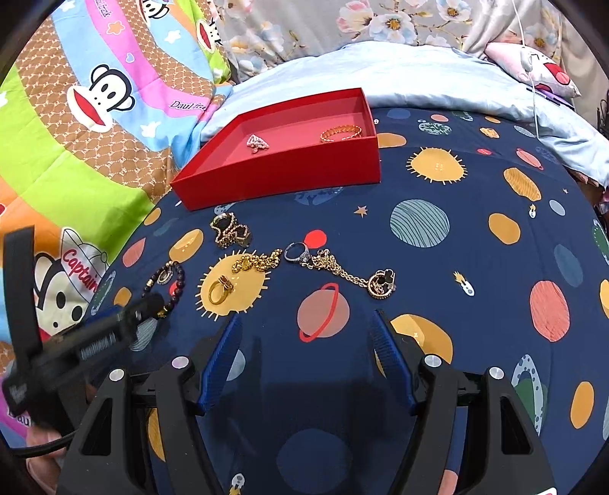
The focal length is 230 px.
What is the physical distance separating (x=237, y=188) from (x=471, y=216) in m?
0.232

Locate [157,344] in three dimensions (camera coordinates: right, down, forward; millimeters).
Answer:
(-129, 77, 165)

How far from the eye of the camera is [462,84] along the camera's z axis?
1.084ft

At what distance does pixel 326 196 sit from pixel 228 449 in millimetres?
221

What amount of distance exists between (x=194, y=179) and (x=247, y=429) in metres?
0.245

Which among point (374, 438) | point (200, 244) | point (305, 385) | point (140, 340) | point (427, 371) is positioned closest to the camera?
point (427, 371)

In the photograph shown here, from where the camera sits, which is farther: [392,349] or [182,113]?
[182,113]

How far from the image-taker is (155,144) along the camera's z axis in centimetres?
41.0

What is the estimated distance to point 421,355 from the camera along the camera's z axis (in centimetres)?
7.7

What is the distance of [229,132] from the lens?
1.190ft

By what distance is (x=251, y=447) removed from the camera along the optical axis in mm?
104

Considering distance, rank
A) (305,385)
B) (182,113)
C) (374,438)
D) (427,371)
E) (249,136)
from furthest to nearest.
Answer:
(182,113) > (249,136) > (305,385) > (374,438) > (427,371)

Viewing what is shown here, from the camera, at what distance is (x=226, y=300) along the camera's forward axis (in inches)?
7.00

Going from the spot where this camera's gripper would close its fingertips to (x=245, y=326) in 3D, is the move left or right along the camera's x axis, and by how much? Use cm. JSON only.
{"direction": "left", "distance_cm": 4.4}

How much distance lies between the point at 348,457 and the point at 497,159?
32.6 cm

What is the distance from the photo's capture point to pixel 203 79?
54.8 centimetres

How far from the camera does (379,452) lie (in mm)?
88

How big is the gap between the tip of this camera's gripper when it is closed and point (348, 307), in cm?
3.3

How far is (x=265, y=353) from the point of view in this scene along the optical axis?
0.469 feet

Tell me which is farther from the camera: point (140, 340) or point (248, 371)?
point (140, 340)

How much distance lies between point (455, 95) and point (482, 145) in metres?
0.157

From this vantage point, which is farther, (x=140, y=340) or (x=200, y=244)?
(x=200, y=244)

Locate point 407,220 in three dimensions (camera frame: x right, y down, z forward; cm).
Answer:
(8.3, -2.9, 17.8)

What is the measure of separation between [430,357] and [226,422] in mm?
127

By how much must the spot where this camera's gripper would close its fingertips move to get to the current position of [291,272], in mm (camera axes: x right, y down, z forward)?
(-12, -24, 50)

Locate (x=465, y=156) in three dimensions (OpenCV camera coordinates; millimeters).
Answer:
(188, -118, 213)

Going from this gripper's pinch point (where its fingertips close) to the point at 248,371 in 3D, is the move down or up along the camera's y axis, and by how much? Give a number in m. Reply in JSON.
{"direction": "down", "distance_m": 0.038}
